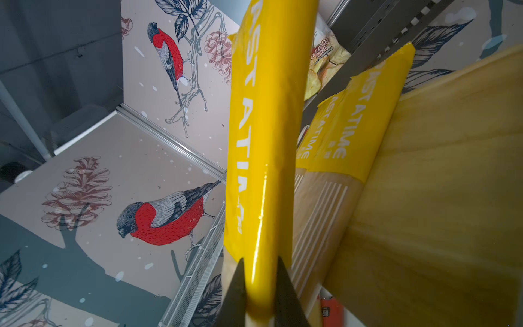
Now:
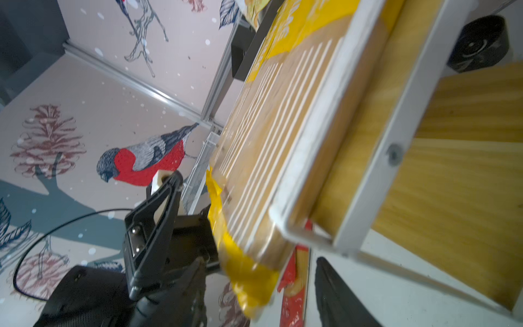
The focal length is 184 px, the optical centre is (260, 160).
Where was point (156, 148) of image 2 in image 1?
[177, 204]
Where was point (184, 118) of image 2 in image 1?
[207, 175]
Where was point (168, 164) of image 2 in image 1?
[186, 222]
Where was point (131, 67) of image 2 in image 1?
[168, 128]
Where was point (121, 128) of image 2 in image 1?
[148, 182]
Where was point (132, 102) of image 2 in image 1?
[163, 157]
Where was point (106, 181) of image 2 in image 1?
[123, 236]
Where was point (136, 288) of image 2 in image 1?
out of view
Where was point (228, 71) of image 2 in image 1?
hidden
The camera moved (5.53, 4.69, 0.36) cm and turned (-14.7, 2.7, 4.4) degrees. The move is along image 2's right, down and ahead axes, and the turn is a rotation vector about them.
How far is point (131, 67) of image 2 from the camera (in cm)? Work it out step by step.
Same point in image 1: (168, 128)
Lens distortion: small, but non-square pixels can throw off triangulation
Depth ≈ 71.6 cm
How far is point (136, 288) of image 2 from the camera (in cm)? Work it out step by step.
Same point in image 1: out of view, so can't triangulate
Depth ≈ 15.0 cm
